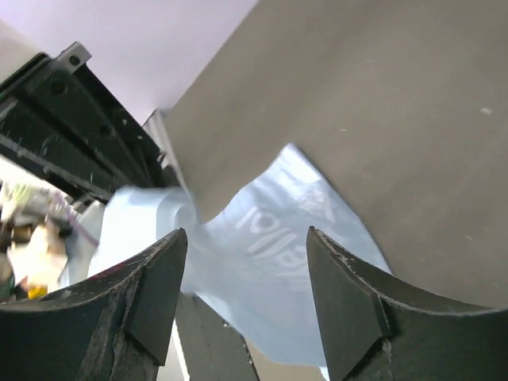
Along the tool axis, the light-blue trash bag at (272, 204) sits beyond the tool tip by 20 centimeters.
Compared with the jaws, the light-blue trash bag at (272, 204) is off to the right.
